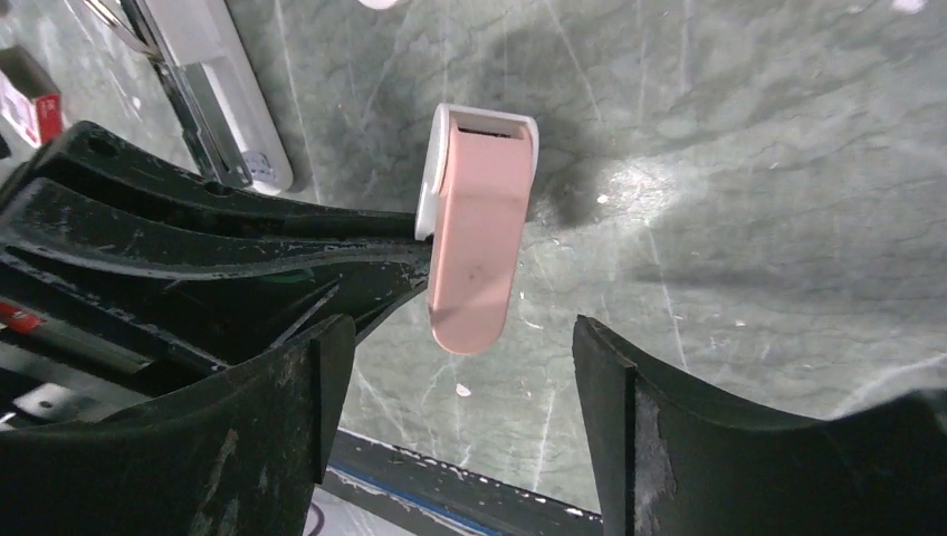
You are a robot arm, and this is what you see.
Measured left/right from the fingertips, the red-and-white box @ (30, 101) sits 29cm to the left.
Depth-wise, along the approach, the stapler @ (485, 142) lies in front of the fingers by 2cm.
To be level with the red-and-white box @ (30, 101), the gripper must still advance 20cm.
